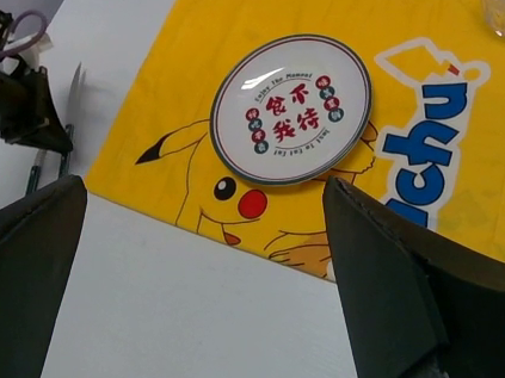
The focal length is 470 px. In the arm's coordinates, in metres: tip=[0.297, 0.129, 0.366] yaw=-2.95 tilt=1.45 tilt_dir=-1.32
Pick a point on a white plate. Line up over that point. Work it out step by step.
White plate: at (293, 104)
Going straight down, the gripper lands at: (391, 334)
Offset right in the image ~ -0.068 m
Offset up in the image ~ 0.262 m
Image right, in the arm's axes = (cos(yaw), sin(yaw)) = (cos(-2.95), sin(-2.95)) = (-0.982, -0.190)
Image up, in the arm's axes = (-sin(yaw), cos(yaw)) = (0.190, -0.982)
Move = offset right * image right + offset up * image up = -0.068 * (-0.982, -0.190) + 0.262 * (0.190, -0.982) = (0.117, -0.244) m
New position = tip + move = (0.297, 0.129) + (0.117, -0.244) = (0.414, -0.115) m
Length of the move = sqrt(0.117**2 + (-0.244)**2) = 0.271 m
Lined up before the move (within 0.02 m)? 0.271 >= 0.02, so no
